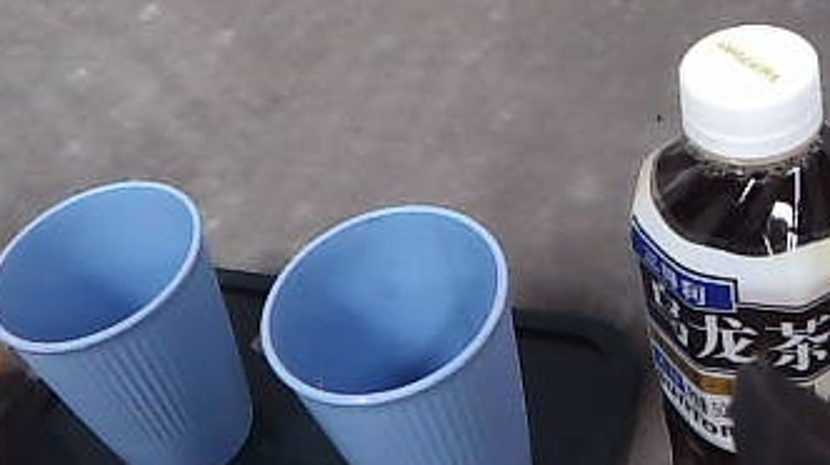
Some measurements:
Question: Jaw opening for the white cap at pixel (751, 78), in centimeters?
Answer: 3.0 centimeters.

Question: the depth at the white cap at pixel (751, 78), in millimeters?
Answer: 251 millimeters.

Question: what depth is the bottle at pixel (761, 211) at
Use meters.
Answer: 0.257 meters.

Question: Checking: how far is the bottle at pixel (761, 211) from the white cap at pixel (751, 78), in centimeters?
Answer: 3.1 centimeters.

